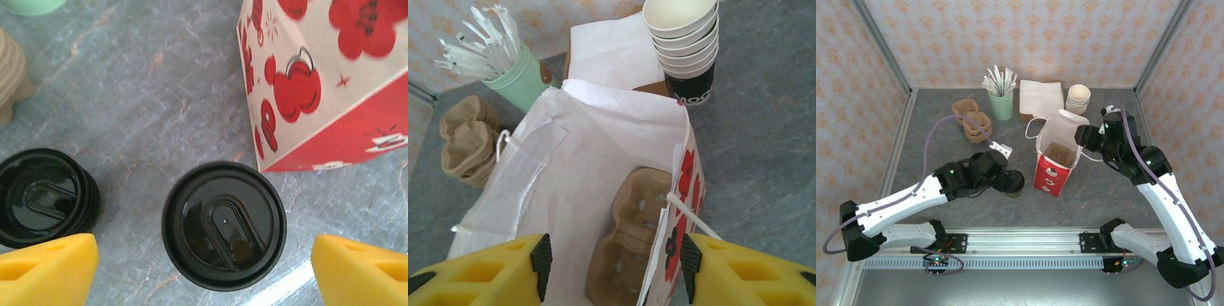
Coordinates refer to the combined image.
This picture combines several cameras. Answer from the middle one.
1. Shift needed to aim at the brown cup carrier at (637,248), excluding any forward motion, in meters?
right: 0.031 m, down: 0.195 m
2. How far does the hand need to go straight ahead to be even with the brown cup carrier at (637,248), in meters?
~0.177 m
